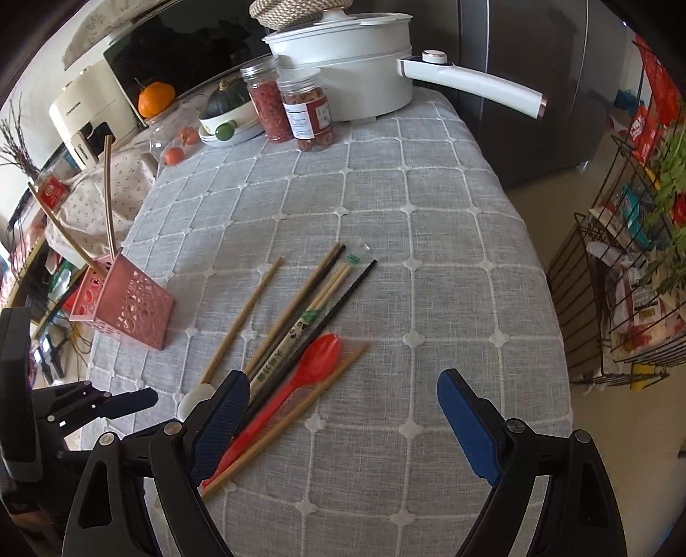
farther object (the point at column 335, row 309 | the point at column 553, row 237) ... The point at column 553, row 237
distance camera to the point at column 299, row 139 ... 31.5 cm
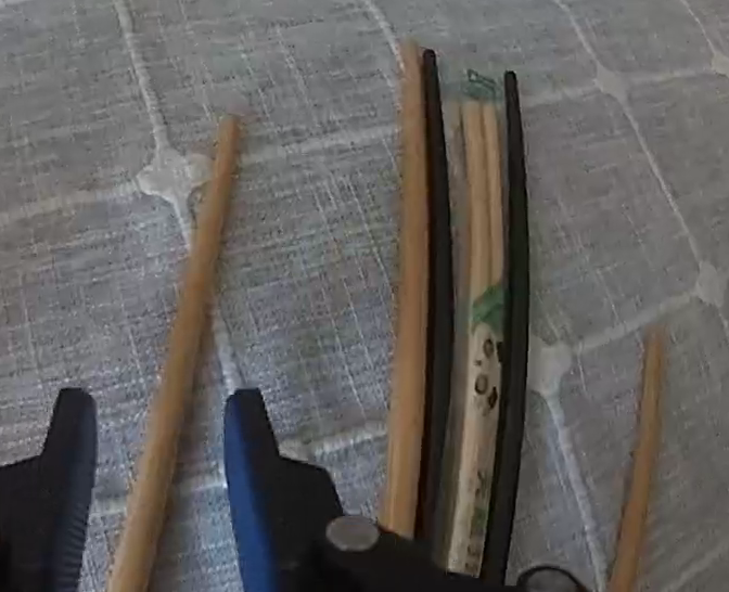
farther object (the point at column 84, row 271 | the point at column 699, row 175) ... The point at column 699, row 175
distance camera to the point at column 687, row 120 ... 20.6 cm
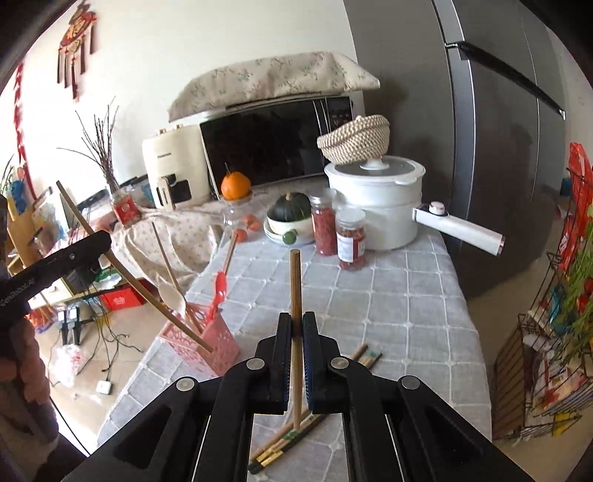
farther object (the point at column 305, row 188 | the point at column 319, row 243) ... The point at column 305, row 188
distance camera to the point at column 298, row 449 ... 20.8 cm
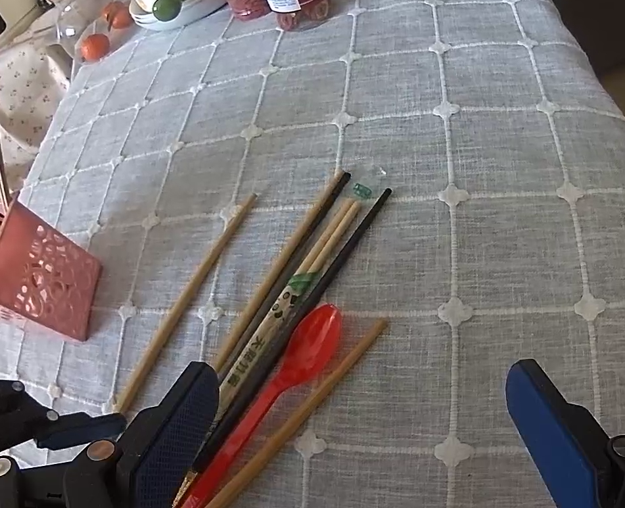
farther object (the point at column 453, row 125 | the point at column 485, row 506) ... The point at column 453, row 125
distance camera to the point at column 76, row 179 ... 35.3 cm
